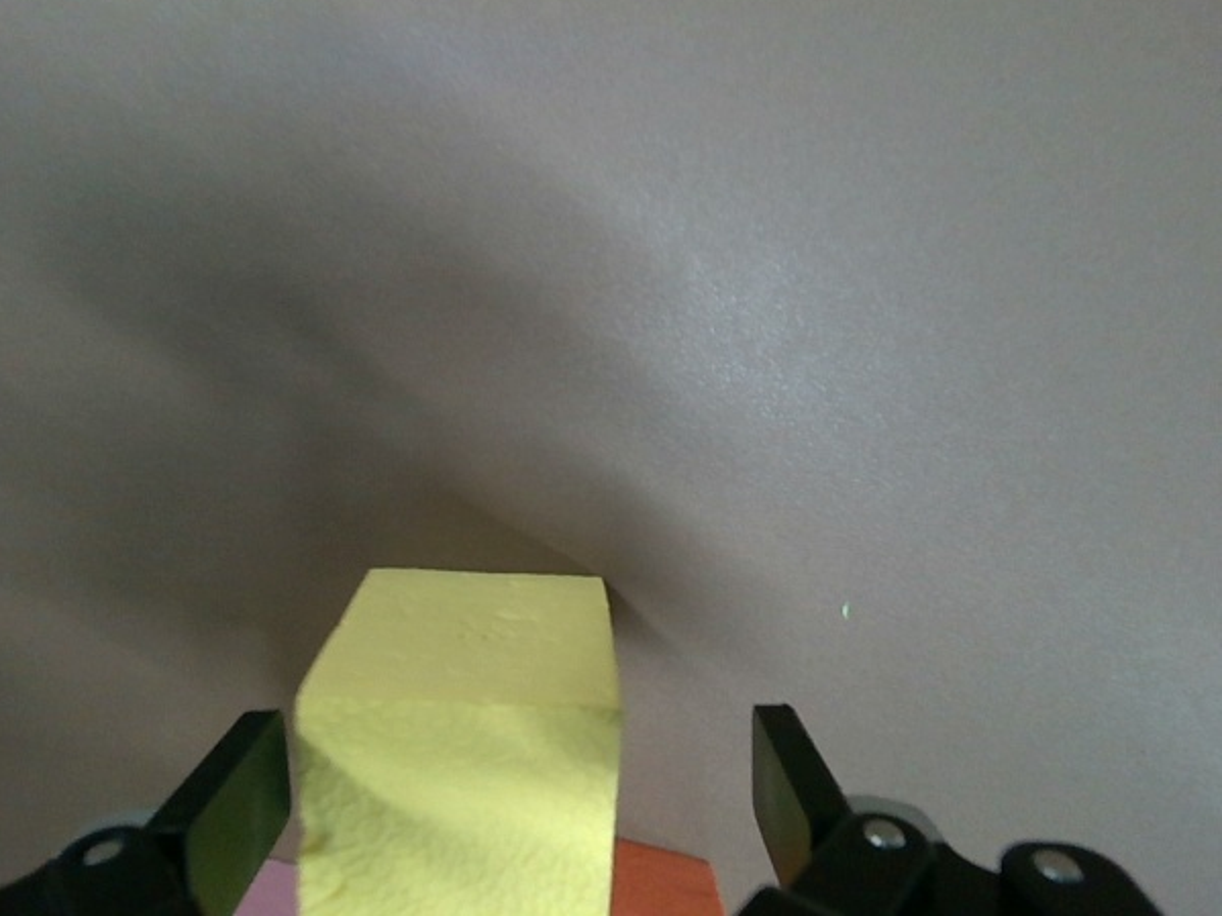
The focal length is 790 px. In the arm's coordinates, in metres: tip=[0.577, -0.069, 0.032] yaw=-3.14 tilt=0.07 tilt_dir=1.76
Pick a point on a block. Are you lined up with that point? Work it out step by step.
Block: pixel (464, 743)
Where the gripper would land: (522, 717)
Gap right in the image ≈ -0.009 m
Gap up in the image ≈ 0.011 m (measured in the arm's xy plane; from this camera angle, the point appears below the landing spot)
Image right, in the arm's axes = (cos(yaw), sin(yaw)) = (cos(-3.14), sin(-3.14)) = (-1.000, -0.002)
Image up, in the arm's axes = (-sin(yaw), cos(yaw)) = (0.002, -1.000)
Move = gap right × image right + gap up × image up = -0.009 × (-1.000, -0.002) + 0.011 × (0.002, -1.000) = (0.009, -0.011) m
Goal = tip + move = (0.577, -0.069) + (0.009, -0.011) = (0.586, -0.080) m
Distance to move = √(0.009² + (-0.011)²) = 0.014 m
Lined up (within 0.02 m)? 0.014 < 0.02, so yes
